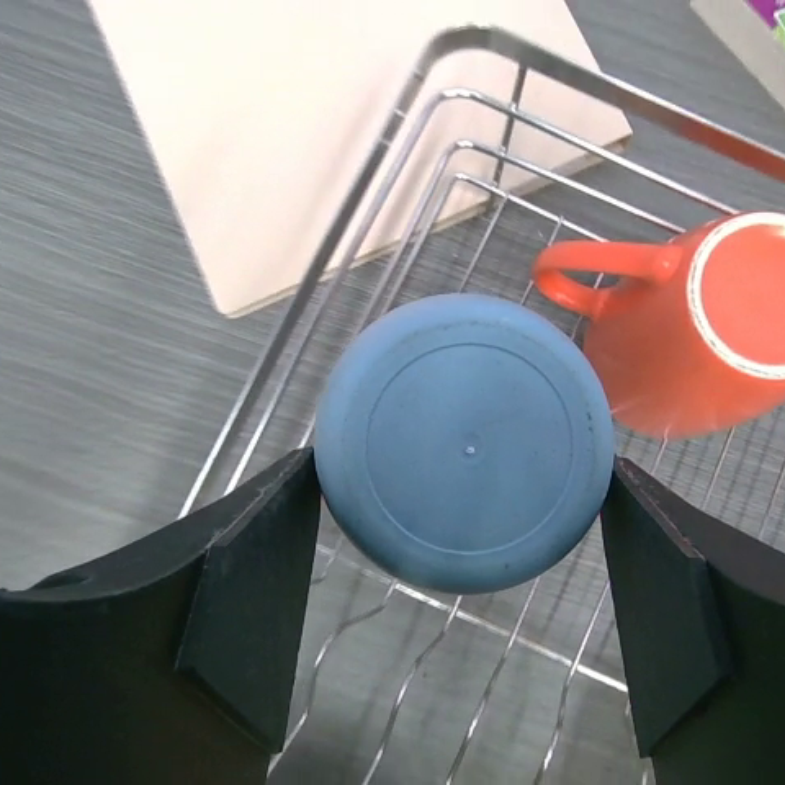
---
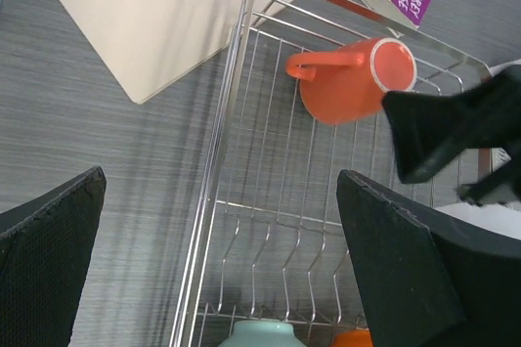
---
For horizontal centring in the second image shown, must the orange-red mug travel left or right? Left.
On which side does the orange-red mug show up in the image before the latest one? Right.
